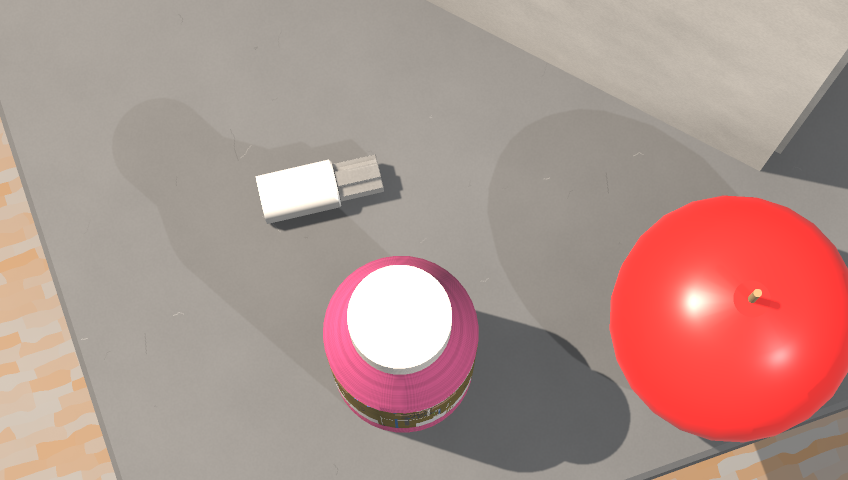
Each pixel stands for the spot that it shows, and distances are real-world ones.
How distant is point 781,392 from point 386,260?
0.409 ft

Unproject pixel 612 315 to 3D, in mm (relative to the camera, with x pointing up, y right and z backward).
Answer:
(-24, 59, -608)

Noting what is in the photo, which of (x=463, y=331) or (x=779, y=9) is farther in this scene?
(x=463, y=331)

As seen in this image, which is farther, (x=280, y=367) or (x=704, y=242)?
(x=280, y=367)

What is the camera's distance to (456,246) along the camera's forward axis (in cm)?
65.3

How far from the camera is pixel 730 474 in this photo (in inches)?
60.05

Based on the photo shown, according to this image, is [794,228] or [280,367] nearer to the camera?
[794,228]

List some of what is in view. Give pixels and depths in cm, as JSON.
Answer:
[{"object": "bottle", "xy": [401, 342], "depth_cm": 55.1}]

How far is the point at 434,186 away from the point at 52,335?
37.18 inches

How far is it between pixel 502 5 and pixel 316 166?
0.081m

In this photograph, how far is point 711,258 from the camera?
22.91 inches

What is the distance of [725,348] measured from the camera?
1.890 ft

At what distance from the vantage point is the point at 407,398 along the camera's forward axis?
0.572 meters

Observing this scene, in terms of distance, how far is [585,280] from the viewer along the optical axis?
650mm

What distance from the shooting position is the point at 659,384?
1.938ft

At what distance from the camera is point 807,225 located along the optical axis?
1.959 ft

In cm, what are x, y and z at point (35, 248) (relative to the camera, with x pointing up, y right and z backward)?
(-0.7, -31.3, -156.2)

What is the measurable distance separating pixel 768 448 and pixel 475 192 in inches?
36.48
